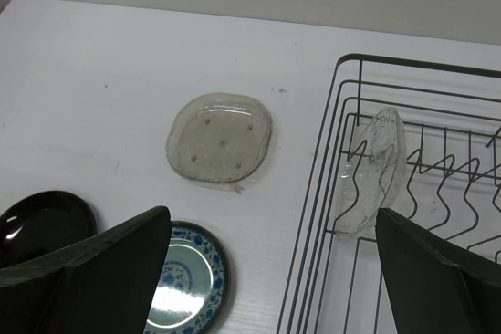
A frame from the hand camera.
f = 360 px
Input: Lateral offset, tool tip to the blue-and-white plate @ (191, 295)? Report lengths in cm. A rough figure will do.
Output: left: 11
Input: Which side of the fingers is the dish rack @ (476, 185) on, and how far over? Report lengths in cm. A rough figure will do.
Output: right: 25
Input: Left or right: which way must the jaws travel to line up with the black plate @ (51, 220)?
Output: left
Input: How far in front of the end effector tip, along its axis, is the black plate @ (51, 220)? Report lengths in cm. A rough figure will do. Digits only.
Output: 17
Input: Would the gripper still be short of the dish rack @ (476, 185) after advancing 14cm in the direction it points?
Output: yes
